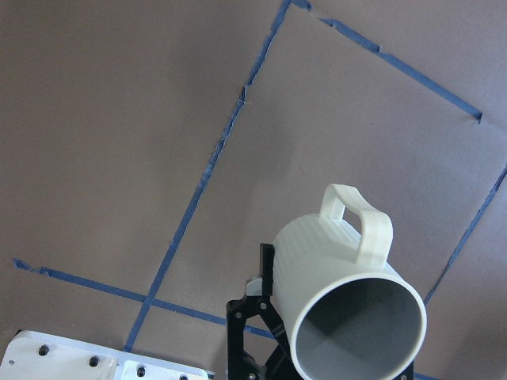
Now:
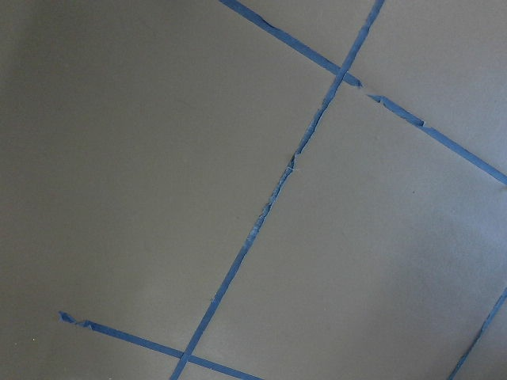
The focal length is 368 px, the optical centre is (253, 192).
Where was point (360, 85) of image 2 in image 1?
[309, 8]
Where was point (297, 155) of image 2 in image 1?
[248, 87]
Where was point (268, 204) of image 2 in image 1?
[221, 140]
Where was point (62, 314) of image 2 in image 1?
[17, 262]
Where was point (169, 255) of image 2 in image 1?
[121, 197]
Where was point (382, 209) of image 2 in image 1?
[340, 142]
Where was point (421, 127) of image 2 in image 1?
[377, 52]
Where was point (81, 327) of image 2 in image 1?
[38, 274]
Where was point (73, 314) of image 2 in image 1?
[27, 261]
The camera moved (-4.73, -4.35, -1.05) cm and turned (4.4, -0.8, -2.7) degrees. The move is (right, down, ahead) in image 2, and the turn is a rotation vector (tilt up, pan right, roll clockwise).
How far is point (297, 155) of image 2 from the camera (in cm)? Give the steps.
Match in image 1: (248, 87)
Lens distortion: small
Without the rotation = (248, 87) rotated by (-4.4, 0.8, 2.7) degrees = (257, 117)
Parallax in x = 257 − 297 = -40 px
Pixels from centre = 257 − 253 = 4 px
Depth = (focal length × move right − pixels from centre × move ahead) ÷ parallax = (368 × (-4.73) − 4 × (-1.05)) ÷ (-40) = (-1740.64 − (-4.2)) ÷ (-40) = -1736.44 ÷ (-40) = 43.4 cm
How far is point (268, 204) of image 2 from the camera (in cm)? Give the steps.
Match in image 1: (221, 140)
Lens distortion: small
Without the rotation = (221, 140) rotated by (-4.4, 0.8, 2.7) degrees = (228, 167)
Parallax in x = 228 − 268 = -40 px
Pixels from centre = 228 − 253 = -25 px
Depth = (focal length × move right − pixels from centre × move ahead) ÷ parallax = (368 × (-4.73) − (-25) × (-1.05)) ÷ (-40) = (-1740.64 − 26.25) ÷ (-40) = -1766.89 ÷ (-40) = 44.2 cm
